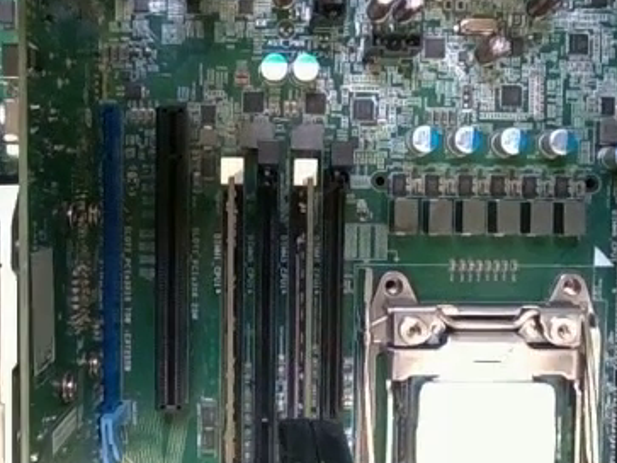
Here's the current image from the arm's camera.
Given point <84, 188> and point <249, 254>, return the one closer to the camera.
point <84, 188>
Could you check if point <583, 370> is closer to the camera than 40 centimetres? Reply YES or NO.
YES
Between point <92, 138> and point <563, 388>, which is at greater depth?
point <563, 388>
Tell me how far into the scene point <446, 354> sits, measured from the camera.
roughly 21 centimetres
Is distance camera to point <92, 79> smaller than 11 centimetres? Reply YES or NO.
NO
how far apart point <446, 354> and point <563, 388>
roughly 4 centimetres
